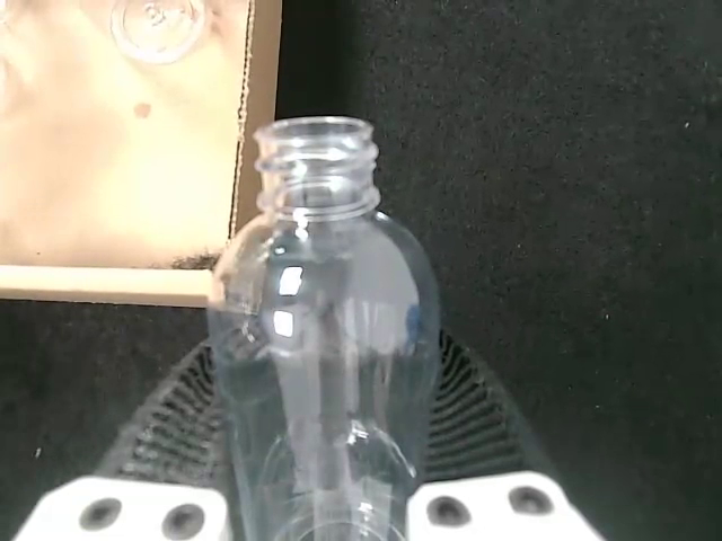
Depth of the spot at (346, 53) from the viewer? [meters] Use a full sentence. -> Looking through the camera, the spot at (346, 53) is about 0.199 meters away.
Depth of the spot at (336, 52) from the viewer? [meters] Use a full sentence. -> Looking through the camera, the spot at (336, 52) is about 0.200 meters away.
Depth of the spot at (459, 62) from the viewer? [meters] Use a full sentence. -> Looking through the camera, the spot at (459, 62) is about 0.196 meters away.
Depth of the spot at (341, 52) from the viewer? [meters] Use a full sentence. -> Looking through the camera, the spot at (341, 52) is about 0.200 meters away.
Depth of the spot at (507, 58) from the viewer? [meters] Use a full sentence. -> Looking through the camera, the spot at (507, 58) is about 0.195 meters away.
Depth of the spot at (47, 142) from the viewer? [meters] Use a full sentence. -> Looking through the camera, the spot at (47, 142) is about 0.195 meters away.
